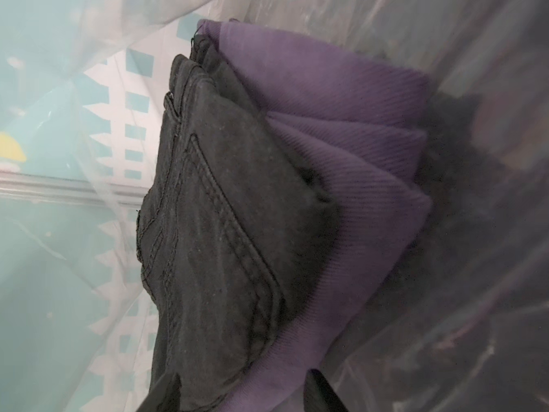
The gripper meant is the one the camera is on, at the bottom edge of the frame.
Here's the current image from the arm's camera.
To be aimed dead at the dark trousers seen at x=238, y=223, I should move in my camera view up.
In the pointing direction, the distance still to close between the jaws and the dark trousers is 3.6 cm.
